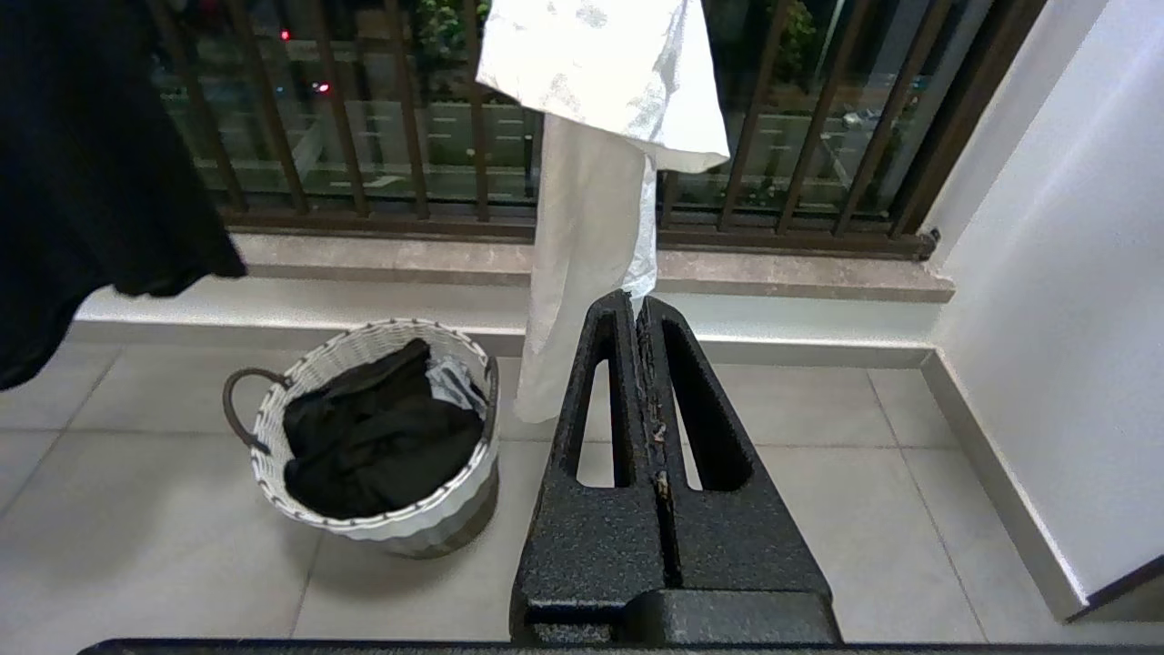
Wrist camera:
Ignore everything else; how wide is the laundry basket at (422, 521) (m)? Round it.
The laundry basket at (422, 521): about 0.37 meters.

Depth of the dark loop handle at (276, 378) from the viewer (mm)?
Maybe 926 millimeters.

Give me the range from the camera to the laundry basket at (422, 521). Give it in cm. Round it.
85 centimeters.

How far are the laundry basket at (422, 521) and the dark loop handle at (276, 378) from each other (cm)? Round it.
It's about 33 centimeters.

